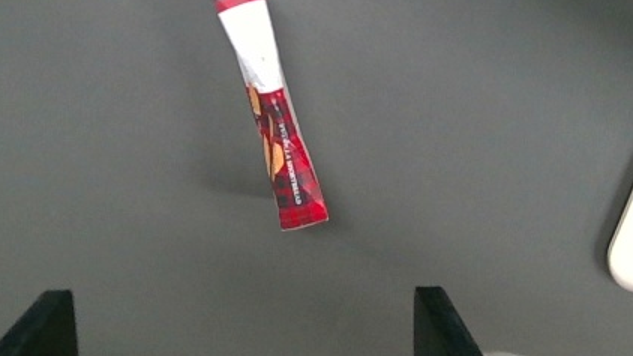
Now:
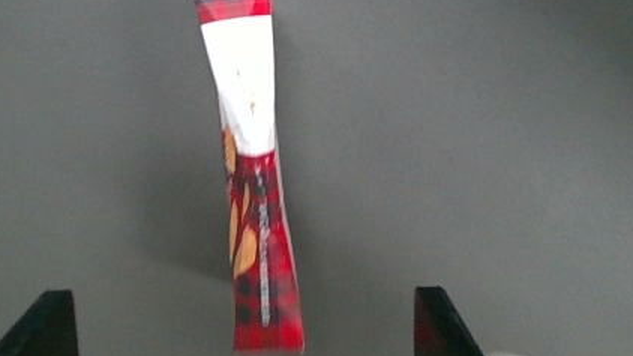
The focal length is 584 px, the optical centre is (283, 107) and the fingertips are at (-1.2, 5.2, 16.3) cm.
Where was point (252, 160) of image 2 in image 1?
[268, 95]
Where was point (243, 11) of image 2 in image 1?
out of view
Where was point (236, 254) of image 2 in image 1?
[271, 166]
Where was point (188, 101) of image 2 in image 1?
[218, 73]
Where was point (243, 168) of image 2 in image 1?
[264, 104]
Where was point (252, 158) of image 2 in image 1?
[268, 94]
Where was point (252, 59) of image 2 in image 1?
[257, 28]
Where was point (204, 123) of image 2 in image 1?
[234, 86]
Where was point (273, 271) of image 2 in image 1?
[297, 166]
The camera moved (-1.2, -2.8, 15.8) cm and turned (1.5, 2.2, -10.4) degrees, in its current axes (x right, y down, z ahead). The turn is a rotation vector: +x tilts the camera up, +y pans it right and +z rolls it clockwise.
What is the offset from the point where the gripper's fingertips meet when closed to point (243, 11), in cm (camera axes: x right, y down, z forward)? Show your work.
In image 1: out of view, so can't triangulate
Depth by eye ≈ 31.2 cm
Right of the camera = (x − centre x) × depth / focal length = (243 − 283) × 31.2 / 584 = -2.1 cm
Down from the camera = (y − centre y) × depth / focal length = (11 − 107) × 31.2 / 584 = -5.1 cm
From the fingertips = (right, down, depth) − fingertips = (-2.1, -5.1, 31.2) − (-1.2, 5.2, 16.3) = (-0.9, -10.3, 14.9) cm
Between the fingers? no
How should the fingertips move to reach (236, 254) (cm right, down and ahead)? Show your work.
In image 1: (271, 166)
Lens distortion: small
With the camera's turn undone = (271, 166) rotated by (-1.5, -2.2, 10.4) degrees = (237, 176)
Disparity in y = 176 − 254 = -78 px
Pixels from centre = 176 − 107 = 69 px
Depth = (focal length × move down − pixels from centre × move ahead) / disparity = (584 × (-2.8) − 69 × 15.8) / (-78) = (-1635.2 − 1090.2) / (-78) = -2725.4 / (-78) = 34.9 cm
Right of the camera = (x − centre x) × depth / focal length = (236 − 283) × 34.9 / 584 = -2.8 cm
Down from the camera = (y − centre y) × depth / focal length = (254 − 107) × 34.9 / 584 = 8.8 cm
From the fingertips = (right, down, depth) − fingertips = (-2.8, 8.8, 34.9) − (-1.2, 5.2, 16.3) = (-1.6, 3.6, 18.6) cm
Between the fingers? no
